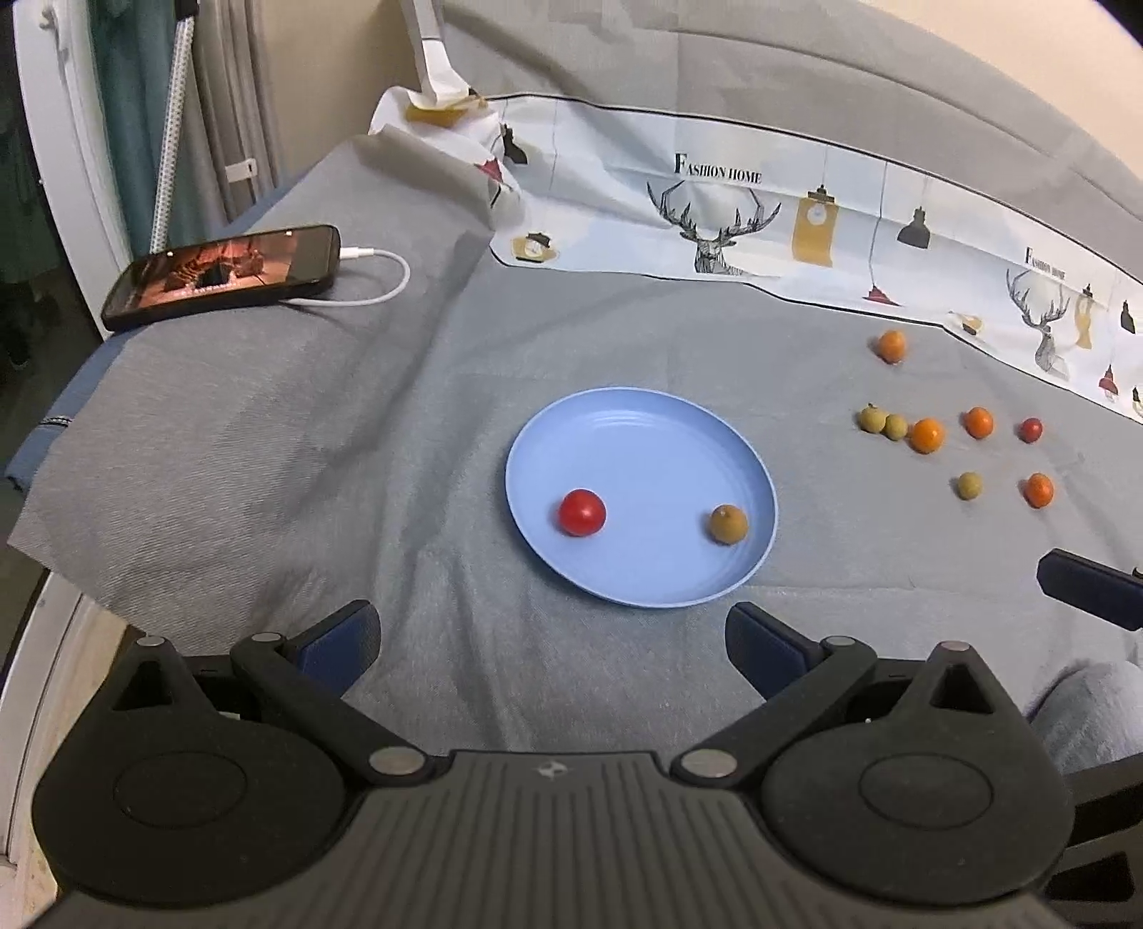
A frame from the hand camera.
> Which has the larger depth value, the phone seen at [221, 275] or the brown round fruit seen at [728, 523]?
brown round fruit
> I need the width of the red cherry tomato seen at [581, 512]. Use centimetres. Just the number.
3.4
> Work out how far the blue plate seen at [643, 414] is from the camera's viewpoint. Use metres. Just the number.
0.435
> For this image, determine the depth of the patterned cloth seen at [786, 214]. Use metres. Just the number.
0.629
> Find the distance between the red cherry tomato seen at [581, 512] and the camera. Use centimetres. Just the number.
35.4
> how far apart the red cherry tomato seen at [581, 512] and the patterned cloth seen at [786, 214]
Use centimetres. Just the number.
56.7
